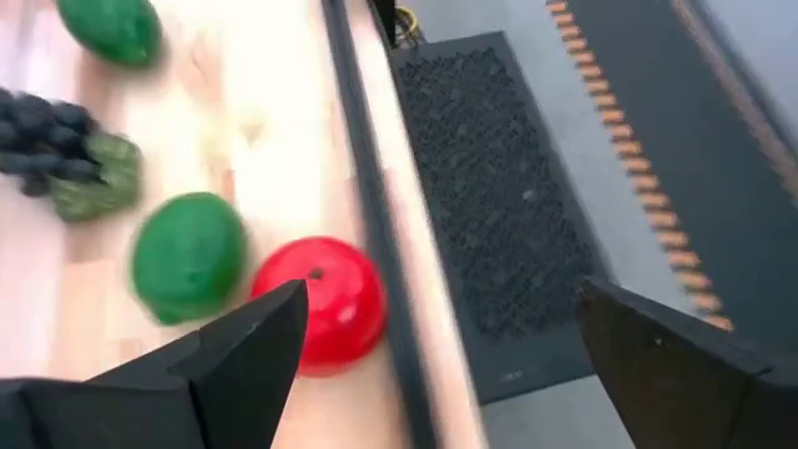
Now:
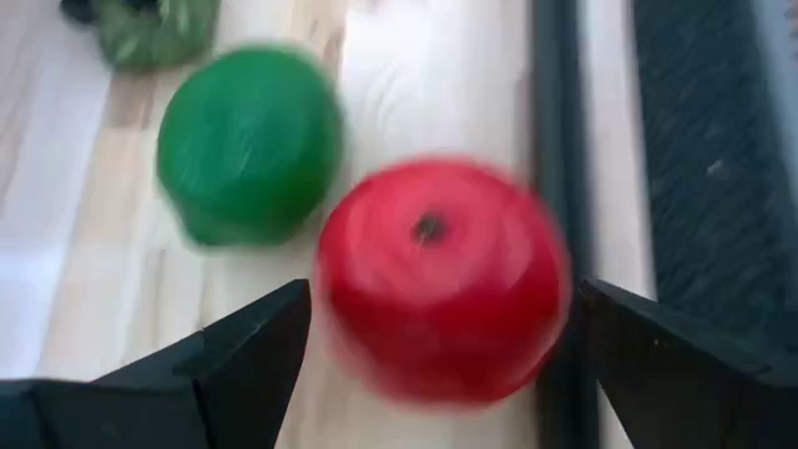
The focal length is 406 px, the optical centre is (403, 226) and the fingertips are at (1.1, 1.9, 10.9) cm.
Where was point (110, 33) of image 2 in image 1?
[65, 199]
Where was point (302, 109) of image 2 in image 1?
[220, 226]
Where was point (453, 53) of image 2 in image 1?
[308, 172]
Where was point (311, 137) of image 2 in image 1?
[228, 242]
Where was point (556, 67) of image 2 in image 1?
[365, 171]
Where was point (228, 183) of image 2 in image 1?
[180, 281]
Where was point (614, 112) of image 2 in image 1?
[407, 191]
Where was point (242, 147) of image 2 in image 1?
[186, 257]
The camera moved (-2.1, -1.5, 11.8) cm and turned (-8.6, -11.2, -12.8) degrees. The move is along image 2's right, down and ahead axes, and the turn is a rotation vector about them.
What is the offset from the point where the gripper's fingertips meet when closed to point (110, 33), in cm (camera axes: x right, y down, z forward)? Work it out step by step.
Match in image 1: (65, 199)
Lens distortion: small
With the camera's turn undone = (65, 199) rotated by (8.6, 11.2, 12.8) degrees = (192, 85)
Parallax in x = 192 - 110 = 82 px
Pixels from centre = 192 - 403 = -211 px
Depth = (focal length · move right - pixels from centre · move ahead) / parallax = (406 · (-2.1) - (-211) · 11.8) / 82 = (-852.6 - (-2489.8)) / 82 = 1637.2 / 82 = 20.0 cm
Right of the camera ≈ -14.7 cm
Down from the camera ≈ -9.7 cm
From the fingertips = (right, down, depth) - fingertips = (-14.7, -9.7, 20.0) - (1.1, 1.9, 10.9) = (-15.8, -11.6, 9.1) cm
If I closed now, would that point be between the fingertips? no
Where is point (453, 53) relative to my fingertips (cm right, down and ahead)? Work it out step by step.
Match in image 1: (308, 172)
Lens distortion: small
With the camera's turn undone = (308, 172) rotated by (8.6, 11.2, 12.8) degrees = (408, 99)
Parallax in y = 99 - 53 = 46 px
Pixels from centre = 99 - 226 = -127 px
Depth = (focal length · move down - pixels from centre · move ahead) / parallax = (406 · (-1.5) - (-127) · 11.8) / 46 = (-609 - (-1498.6)) / 46 = 889.6 / 46 = 19.3 cm
Right of the camera = (x - centre x) · depth / focal length = (453 - 403) · 19.3 / 406 = 2.4 cm
Down from the camera = (y - centre y) · depth / focal length = (53 - 226) · 19.3 / 406 = -8.2 cm
From the fingertips = (right, down, depth) - fingertips = (2.4, -8.2, 19.3) - (1.1, 1.9, 10.9) = (1.3, -10.1, 8.4) cm
If I closed now, would that point be between the fingertips? no
